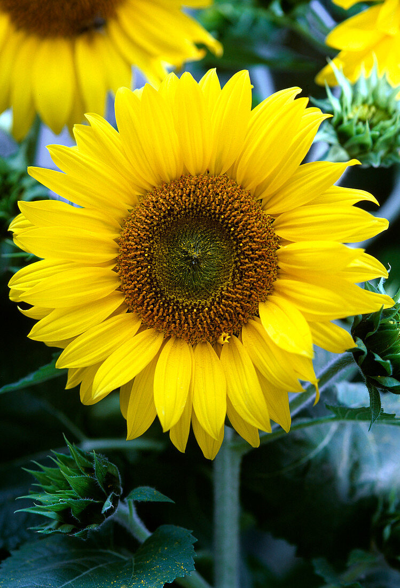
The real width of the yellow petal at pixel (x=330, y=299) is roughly 1.7 centimetres.
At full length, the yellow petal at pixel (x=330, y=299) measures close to 4.9 centimetres.
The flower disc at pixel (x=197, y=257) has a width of 7.3 centimetres.
